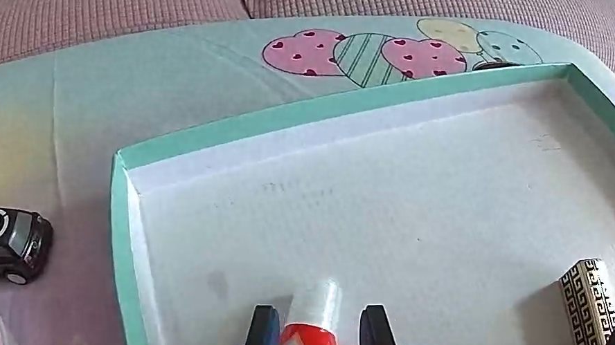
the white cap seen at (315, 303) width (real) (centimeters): 2
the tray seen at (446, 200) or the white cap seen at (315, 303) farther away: tray
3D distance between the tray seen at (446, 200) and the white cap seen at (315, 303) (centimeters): 9
